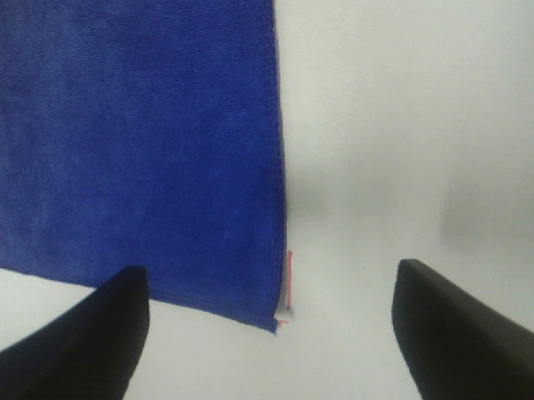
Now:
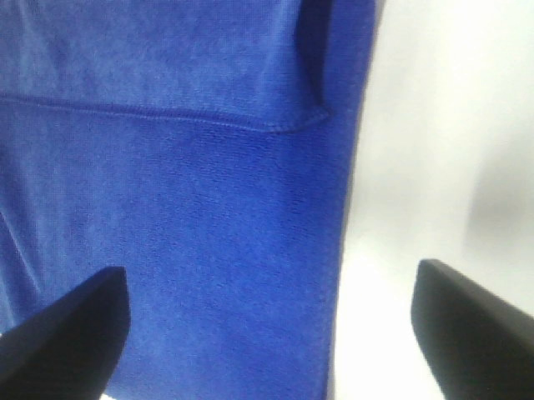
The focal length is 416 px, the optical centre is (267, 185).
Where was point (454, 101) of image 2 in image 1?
out of view
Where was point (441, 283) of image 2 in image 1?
on the gripper
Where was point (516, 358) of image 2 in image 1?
on the gripper
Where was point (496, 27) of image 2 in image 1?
out of view
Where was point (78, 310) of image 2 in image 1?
on the gripper
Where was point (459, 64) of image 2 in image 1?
out of view
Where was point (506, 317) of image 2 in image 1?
on the gripper
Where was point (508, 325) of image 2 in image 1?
on the gripper
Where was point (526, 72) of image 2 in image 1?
out of view
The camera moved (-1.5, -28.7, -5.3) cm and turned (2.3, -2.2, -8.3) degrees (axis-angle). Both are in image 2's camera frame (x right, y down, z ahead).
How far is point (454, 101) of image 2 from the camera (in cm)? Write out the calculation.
Match in image 1: out of view, so can't triangulate
Depth ≈ 14.6 cm
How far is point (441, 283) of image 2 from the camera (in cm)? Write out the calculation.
Match in image 1: it moves with the camera, so can't triangulate
Depth ≈ 10.3 cm
